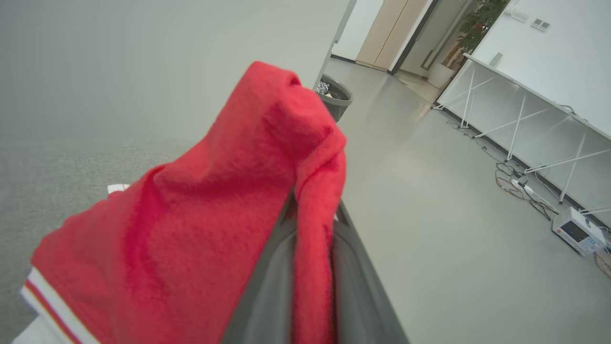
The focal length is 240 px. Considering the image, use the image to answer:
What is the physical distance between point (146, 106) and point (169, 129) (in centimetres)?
8.3

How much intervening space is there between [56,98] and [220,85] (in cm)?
32.9

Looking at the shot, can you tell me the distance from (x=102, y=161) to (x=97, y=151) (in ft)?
0.083

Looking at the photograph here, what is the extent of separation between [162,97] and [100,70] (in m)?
0.123

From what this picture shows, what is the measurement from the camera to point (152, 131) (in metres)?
0.587

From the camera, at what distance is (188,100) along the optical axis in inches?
23.34

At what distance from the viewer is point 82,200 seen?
0.223 meters

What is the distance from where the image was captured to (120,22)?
0.420 meters

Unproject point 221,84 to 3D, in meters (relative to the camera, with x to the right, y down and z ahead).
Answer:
(-0.218, -0.229, 0.613)

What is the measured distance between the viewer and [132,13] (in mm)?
422

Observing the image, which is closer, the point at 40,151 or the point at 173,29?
the point at 40,151

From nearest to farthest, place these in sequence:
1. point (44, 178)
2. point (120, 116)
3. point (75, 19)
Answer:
1. point (44, 178)
2. point (75, 19)
3. point (120, 116)

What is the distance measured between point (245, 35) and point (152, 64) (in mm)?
218

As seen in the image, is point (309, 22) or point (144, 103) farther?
point (309, 22)

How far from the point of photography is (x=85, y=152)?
0.900 ft

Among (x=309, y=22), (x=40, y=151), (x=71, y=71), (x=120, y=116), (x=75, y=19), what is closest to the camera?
(x=40, y=151)

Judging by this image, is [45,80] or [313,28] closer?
[45,80]

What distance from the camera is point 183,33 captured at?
1.604 ft

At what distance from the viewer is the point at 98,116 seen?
1.644 feet

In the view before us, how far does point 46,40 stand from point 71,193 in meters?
0.361

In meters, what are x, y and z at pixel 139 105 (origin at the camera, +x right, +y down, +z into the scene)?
(-0.380, -0.154, 0.534)

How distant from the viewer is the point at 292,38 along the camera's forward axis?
0.639 metres

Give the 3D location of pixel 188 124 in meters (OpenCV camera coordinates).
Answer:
(-0.315, -0.129, 0.637)
